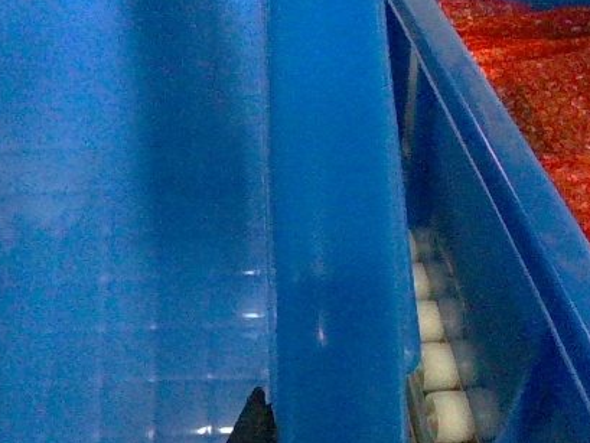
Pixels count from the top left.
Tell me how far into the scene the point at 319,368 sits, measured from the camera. It's roughly 6.7 centimeters from the lens.
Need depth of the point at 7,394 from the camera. It's about 21.7 centimeters away.
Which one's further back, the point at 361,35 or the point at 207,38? The point at 207,38 is the more distant one.
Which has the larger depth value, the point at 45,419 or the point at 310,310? My answer is the point at 45,419.
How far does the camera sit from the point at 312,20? 7.8 centimeters.
